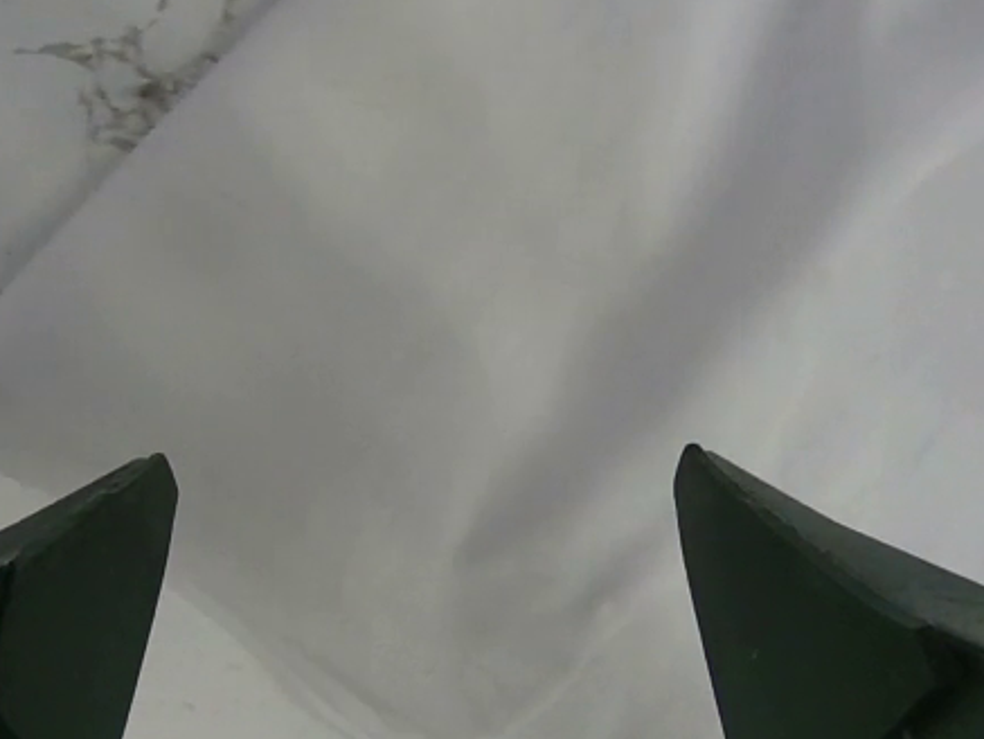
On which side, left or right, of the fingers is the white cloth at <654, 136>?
Right
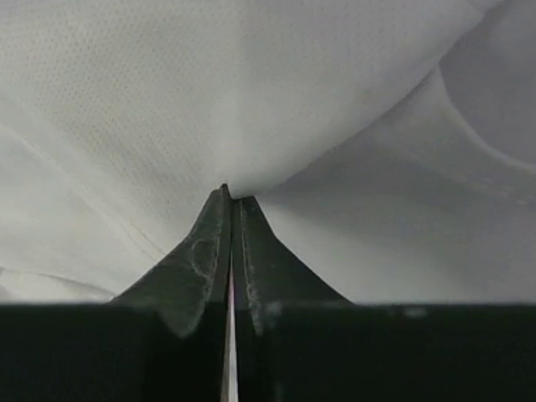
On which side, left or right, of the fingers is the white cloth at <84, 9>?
Left
